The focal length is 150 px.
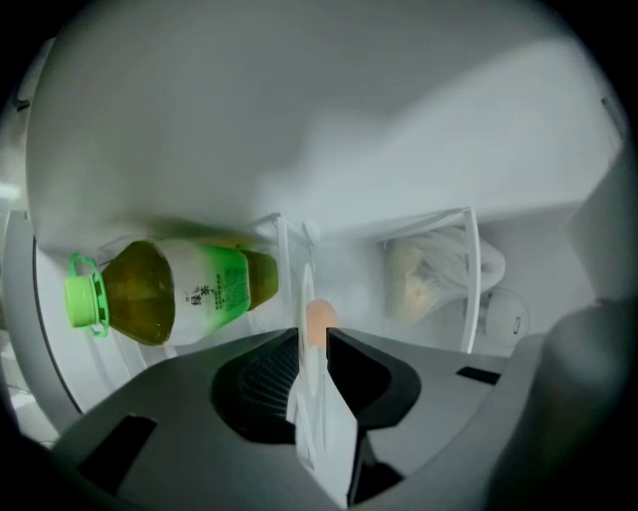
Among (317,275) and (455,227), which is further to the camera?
(317,275)

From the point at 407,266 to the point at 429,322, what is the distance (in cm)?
22.1

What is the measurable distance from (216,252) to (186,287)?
0.047 m

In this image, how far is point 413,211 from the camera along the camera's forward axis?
0.455 feet

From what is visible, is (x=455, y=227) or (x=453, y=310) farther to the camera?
(x=453, y=310)

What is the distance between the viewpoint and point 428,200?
0.108 metres

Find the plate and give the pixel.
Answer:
[306, 424]

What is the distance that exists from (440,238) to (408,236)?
0.211 feet

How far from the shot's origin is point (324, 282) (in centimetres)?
40.4

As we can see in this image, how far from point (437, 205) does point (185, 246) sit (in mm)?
222

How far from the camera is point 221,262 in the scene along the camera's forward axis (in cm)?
12.6

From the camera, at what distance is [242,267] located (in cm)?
16.4

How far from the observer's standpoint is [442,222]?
6.26 inches

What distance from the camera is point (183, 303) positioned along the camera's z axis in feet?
0.264

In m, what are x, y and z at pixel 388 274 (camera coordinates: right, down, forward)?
(0.181, 0.053, 0.371)

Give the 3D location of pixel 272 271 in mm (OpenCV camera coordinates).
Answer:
(-84, 31, 264)

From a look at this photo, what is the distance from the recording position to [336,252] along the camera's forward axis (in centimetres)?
40.5
